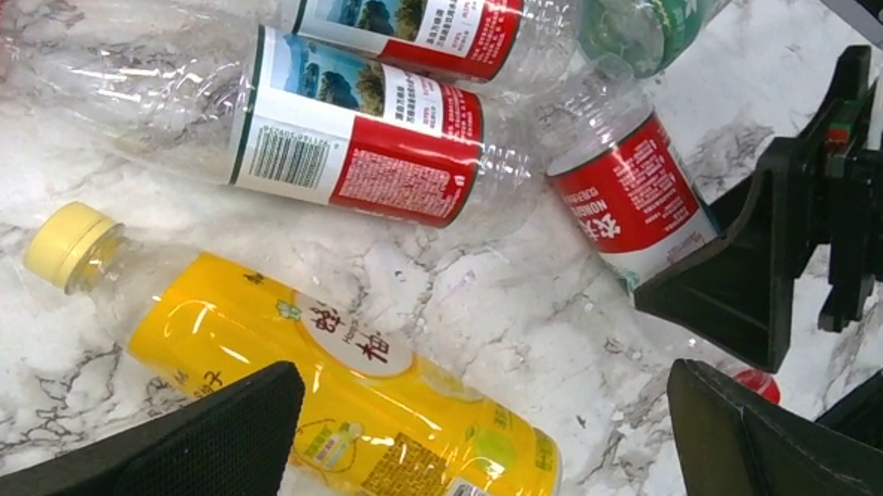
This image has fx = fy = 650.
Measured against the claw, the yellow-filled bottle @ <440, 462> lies left.
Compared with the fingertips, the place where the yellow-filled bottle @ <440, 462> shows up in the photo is lower.
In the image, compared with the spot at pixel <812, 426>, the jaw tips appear higher.
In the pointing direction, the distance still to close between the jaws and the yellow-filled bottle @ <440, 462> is 0.029 metres.
